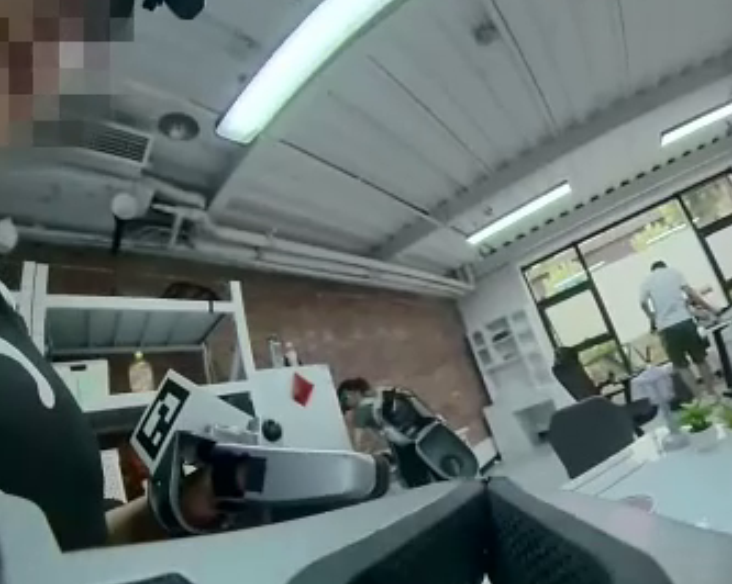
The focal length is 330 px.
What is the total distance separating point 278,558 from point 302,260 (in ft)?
9.43

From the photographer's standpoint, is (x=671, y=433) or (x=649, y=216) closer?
(x=671, y=433)

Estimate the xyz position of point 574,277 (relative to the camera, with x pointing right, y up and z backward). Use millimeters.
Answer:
(2731, 235, -3813)

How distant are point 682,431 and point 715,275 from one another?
4286 mm

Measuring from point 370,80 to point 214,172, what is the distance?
3.892 feet

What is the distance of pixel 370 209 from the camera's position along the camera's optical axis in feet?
10.39

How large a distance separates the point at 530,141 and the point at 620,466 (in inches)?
111.24

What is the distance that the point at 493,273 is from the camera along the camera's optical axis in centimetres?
449.1

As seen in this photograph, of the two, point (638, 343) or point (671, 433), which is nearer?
point (671, 433)

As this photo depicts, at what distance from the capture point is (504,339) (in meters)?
4.23

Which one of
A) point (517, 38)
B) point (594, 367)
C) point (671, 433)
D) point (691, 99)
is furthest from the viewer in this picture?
point (594, 367)

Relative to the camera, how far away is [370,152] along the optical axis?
2473 mm

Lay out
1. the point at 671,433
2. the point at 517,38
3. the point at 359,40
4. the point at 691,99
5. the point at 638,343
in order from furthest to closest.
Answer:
the point at 638,343 → the point at 691,99 → the point at 517,38 → the point at 359,40 → the point at 671,433

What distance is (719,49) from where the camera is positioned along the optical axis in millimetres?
1382

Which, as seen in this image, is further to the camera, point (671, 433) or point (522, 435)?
point (522, 435)

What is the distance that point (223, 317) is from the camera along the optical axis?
1.84 meters

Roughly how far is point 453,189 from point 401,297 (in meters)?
1.53

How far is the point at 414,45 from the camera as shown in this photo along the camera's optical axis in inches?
66.55

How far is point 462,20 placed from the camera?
1.55 m

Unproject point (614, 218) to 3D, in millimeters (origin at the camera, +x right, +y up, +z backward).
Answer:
(3201, 1077, -3534)

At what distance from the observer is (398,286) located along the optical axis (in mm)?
3942

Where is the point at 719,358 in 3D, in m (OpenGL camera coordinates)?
(3.217, -0.600, -1.882)

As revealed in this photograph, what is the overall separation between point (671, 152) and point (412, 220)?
3.33 m
